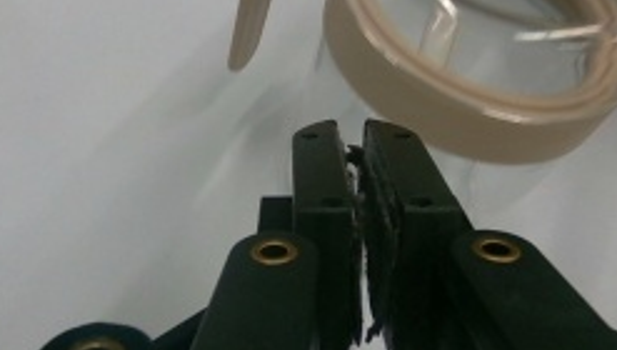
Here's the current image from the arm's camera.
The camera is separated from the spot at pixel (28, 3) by 23.0 centimetres.
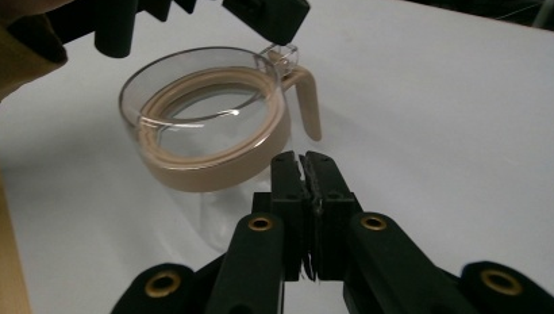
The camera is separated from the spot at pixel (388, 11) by 38.7 centimetres.
